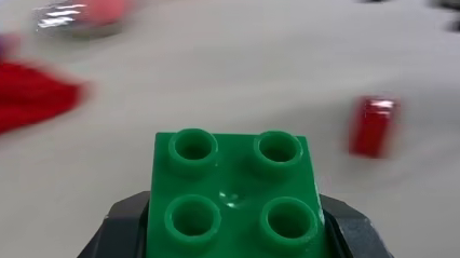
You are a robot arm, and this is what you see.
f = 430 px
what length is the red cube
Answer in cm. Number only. 4.6
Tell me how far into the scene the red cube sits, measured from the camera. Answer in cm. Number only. 32.6
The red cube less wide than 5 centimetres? yes
